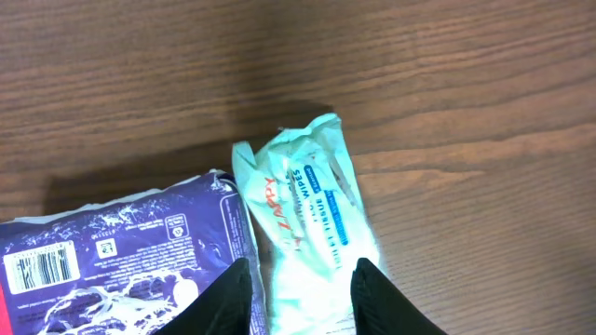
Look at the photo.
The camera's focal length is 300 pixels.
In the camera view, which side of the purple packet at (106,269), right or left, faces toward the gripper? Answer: right
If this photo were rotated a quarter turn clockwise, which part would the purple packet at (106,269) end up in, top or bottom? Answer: top
